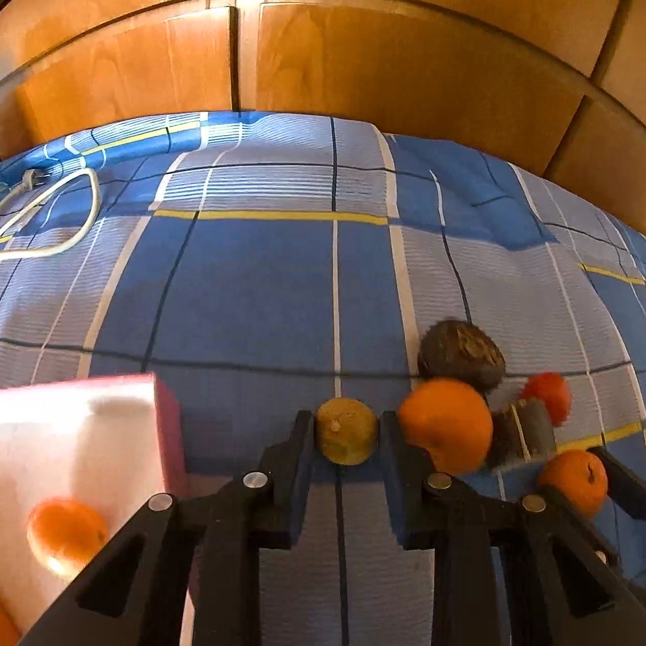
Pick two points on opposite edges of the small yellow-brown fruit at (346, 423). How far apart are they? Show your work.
Physical size ≈ 2.7 cm
Opposite edges: (346, 397), (346, 466)
Size in the image = 466 − 397 = 69 px
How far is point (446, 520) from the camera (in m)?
0.063
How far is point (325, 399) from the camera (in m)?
0.138
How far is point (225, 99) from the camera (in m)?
0.230
